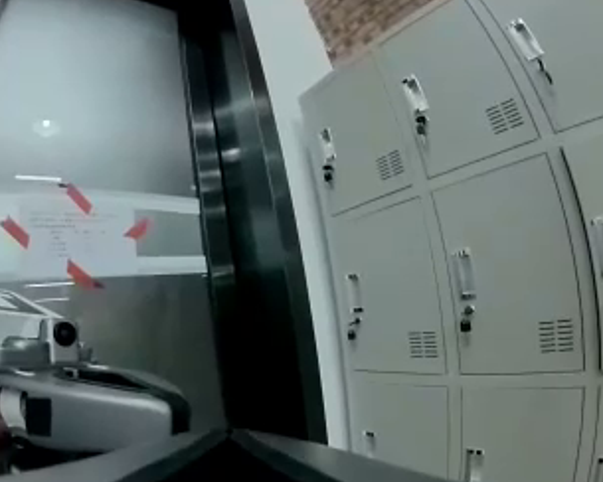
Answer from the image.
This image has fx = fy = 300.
- line length the dark lift door at x=84, y=178 to the point at x=412, y=143: 85.1 centimetres
- the dark lift door at x=84, y=178 depth (from camera): 66.7 centimetres
- point-to-point distance the point at x=93, y=157–the point at x=269, y=113: 53.8 centimetres
- the point at x=414, y=220 observed depth: 73.2 centimetres
